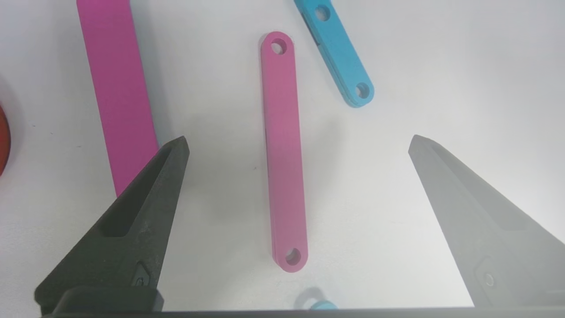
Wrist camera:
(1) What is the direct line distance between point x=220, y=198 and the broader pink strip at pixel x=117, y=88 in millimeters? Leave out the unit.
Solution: 69
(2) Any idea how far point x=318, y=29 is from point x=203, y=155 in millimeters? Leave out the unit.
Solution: 95
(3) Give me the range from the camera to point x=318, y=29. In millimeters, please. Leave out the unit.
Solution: 161
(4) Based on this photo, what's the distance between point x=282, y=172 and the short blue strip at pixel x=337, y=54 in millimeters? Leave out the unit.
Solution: 76
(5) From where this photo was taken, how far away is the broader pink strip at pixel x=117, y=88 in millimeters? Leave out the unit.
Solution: 124
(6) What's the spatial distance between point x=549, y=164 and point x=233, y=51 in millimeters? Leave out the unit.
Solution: 275
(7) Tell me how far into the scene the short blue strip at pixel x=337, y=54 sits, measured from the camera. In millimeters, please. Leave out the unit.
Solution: 165
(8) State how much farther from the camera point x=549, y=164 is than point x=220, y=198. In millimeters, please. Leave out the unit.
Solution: 95
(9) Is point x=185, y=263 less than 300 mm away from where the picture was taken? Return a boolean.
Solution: true
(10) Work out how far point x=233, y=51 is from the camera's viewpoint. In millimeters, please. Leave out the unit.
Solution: 151
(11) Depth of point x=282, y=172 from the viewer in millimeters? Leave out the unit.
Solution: 149
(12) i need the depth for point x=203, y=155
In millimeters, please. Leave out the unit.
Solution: 143
